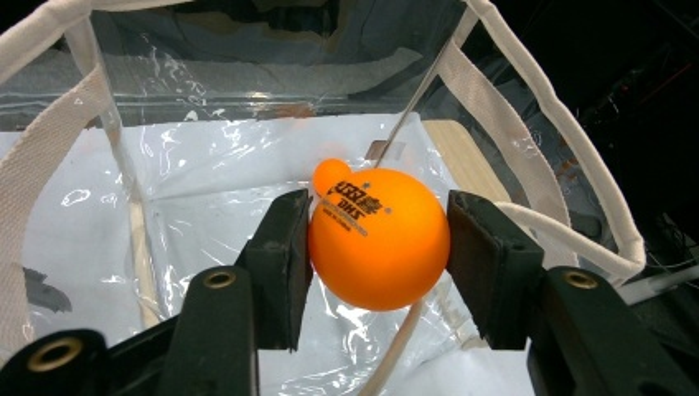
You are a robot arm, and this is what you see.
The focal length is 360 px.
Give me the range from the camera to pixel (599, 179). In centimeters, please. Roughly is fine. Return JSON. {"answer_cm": 17}
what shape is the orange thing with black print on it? It's round, like a sphere.
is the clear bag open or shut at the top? The clear bag is open at the top.
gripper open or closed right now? Closed on an orange ball
